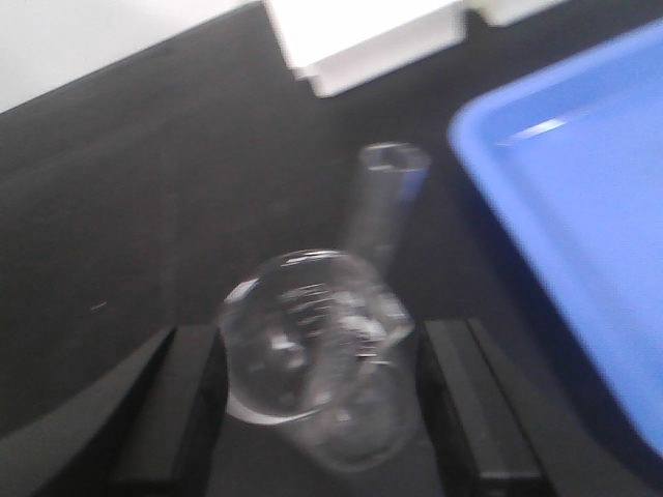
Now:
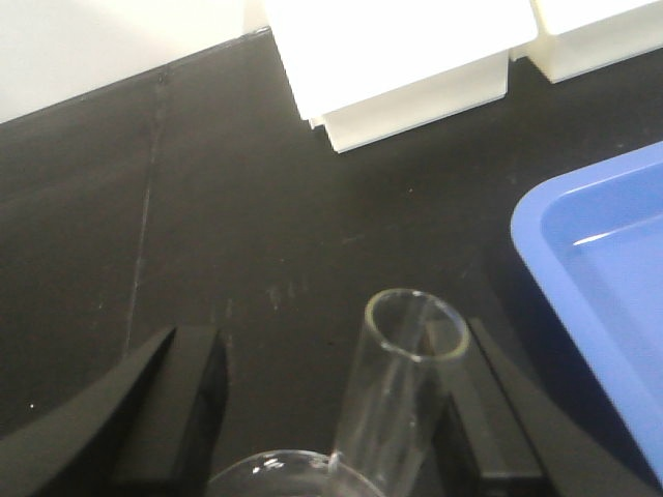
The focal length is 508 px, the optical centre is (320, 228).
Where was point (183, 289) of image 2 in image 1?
[207, 213]
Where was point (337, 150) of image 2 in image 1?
[330, 94]
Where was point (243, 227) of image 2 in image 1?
[253, 162]
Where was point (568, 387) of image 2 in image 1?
[500, 245]
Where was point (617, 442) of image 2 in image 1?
[533, 276]
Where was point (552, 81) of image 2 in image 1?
[499, 25]
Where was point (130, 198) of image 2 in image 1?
[154, 149]
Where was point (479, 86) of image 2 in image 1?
[440, 31]
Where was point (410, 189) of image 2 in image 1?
[387, 120]
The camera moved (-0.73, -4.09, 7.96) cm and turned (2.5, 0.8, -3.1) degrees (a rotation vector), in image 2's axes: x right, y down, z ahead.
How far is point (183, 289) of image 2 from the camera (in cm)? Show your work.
Match in image 1: (207, 213)
Lens distortion: small
With the camera's turn undone = (207, 213) rotated by (-2.5, -0.8, 3.1) degrees = (200, 229)
Disparity in y = 229 − 289 = -60 px
Pixels from centre = 229 − 228 = 1 px
Depth = (focal length × move down − pixels from centre × move ahead) / disparity = (508 × (-4.09) − 1 × 7.96) / (-60) = (-2077.72 − 7.96) / (-60) = -2085.68 / (-60) = 34.8 cm
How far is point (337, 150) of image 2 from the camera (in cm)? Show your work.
Match in image 1: (330, 94)
Lens distortion: small
With the camera's turn undone = (330, 94) rotated by (-2.5, -0.8, 3.1) degrees = (329, 118)
Disparity in y = 118 − 150 = -32 px
Pixels from centre = 118 − 228 = -110 px
Depth = (focal length × move down − pixels from centre × move ahead) / disparity = (508 × (-4.09) − (-110) × 7.96) / (-32) = (-2077.72 − (-875.6)) / (-32) = -1202.12 / (-32) = 37.6 cm
